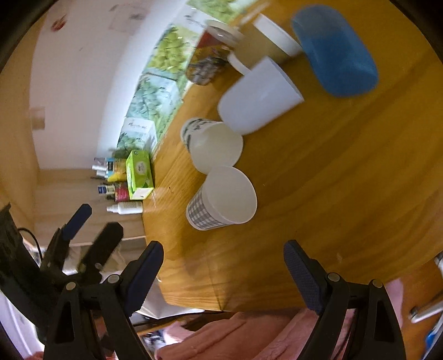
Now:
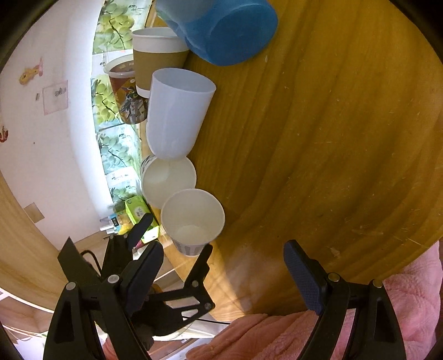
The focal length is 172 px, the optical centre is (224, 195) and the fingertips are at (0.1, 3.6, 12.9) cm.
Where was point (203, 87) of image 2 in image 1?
[298, 93]
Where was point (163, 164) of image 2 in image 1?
[219, 132]
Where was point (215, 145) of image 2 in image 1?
[276, 138]
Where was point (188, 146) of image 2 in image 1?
[252, 129]
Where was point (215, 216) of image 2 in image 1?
[246, 200]
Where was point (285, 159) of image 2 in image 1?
[332, 174]
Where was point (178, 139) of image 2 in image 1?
[252, 118]
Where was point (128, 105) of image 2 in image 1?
[204, 64]
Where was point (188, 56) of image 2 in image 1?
[288, 61]
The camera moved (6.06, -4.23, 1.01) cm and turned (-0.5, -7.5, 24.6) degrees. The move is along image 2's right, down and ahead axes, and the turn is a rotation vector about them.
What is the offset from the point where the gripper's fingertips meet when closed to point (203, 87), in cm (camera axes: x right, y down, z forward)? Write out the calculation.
Match in image 1: (298, 93)
Lens distortion: too large to triangulate
Depth ≈ 12.4 cm
Right of the camera ≈ -1.8 cm
Down from the camera ≈ -9.2 cm
Offset = (right, down, depth) − fingertips = (-1.8, -9.2, 12.4) − (0.1, 3.6, 12.9) = (-1.9, -12.8, -0.5) cm
Between the fingers? no
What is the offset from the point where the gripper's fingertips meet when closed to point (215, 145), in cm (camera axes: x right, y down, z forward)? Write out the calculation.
Match in image 1: (276, 138)
Lens distortion: small
Corrected for the turn = (276, 138) rotated by (0.5, 7.5, -24.6) degrees = (271, 112)
Parallax in x = 271 − 215 = 56 px
Pixels from centre = 271 − 224 = 47 px
Depth = (focal length × move right − pixels from centre × move ahead) ÷ parallax = (172 × 6.06 − 47 × 1.01) ÷ 56 = (1042.32 − 47.47) ÷ 56 = 994.85 ÷ 56 = 17.8 cm
Right of the camera ≈ -0.9 cm
Down from the camera ≈ -5.3 cm
Offset = (right, down, depth) − fingertips = (-0.9, -5.3, 17.8) − (0.1, 3.6, 12.9) = (-1.0, -8.9, 4.9) cm
Between the fingers? no
